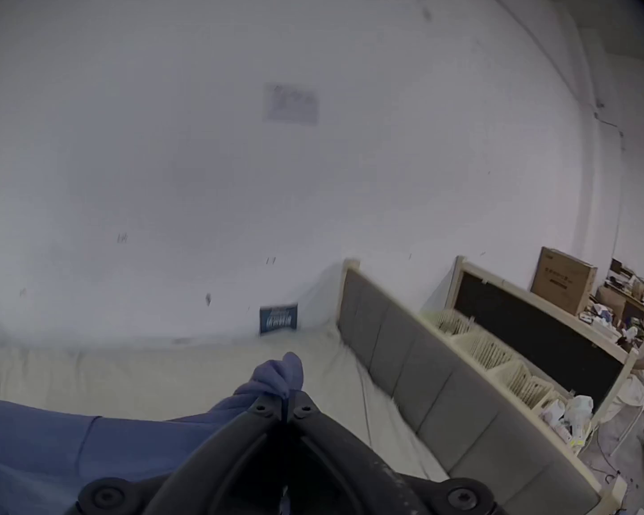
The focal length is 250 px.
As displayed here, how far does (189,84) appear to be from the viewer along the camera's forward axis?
2.364 ft

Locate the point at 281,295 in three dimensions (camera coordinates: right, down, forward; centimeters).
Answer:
(-17.8, 16.8, 109.8)

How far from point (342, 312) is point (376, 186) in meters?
0.59

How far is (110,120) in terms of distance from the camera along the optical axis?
0.64m

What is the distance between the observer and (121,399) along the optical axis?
0.56 m

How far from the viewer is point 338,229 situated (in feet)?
3.66

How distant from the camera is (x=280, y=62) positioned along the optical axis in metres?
0.82

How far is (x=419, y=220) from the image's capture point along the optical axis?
4.193ft

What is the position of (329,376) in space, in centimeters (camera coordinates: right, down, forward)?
(3.4, 41.7, 82.6)

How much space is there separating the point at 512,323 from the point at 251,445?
1540 mm

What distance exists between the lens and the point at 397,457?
0.51 m

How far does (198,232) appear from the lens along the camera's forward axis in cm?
89.6

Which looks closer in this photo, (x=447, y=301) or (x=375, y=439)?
(x=375, y=439)

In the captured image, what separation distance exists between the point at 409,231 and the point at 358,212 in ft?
1.08

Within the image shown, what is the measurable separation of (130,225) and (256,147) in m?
0.57

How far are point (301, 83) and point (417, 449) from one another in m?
1.29

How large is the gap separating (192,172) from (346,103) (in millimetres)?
691

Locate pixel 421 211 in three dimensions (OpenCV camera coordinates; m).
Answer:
(0.528, -0.245, 1.271)

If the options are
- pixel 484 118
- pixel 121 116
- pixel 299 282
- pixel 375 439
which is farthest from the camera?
pixel 484 118

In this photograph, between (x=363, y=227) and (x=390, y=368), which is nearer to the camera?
(x=390, y=368)

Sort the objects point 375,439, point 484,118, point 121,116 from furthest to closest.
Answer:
1. point 484,118
2. point 121,116
3. point 375,439

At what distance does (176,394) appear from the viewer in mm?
648

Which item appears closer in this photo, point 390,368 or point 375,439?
point 375,439
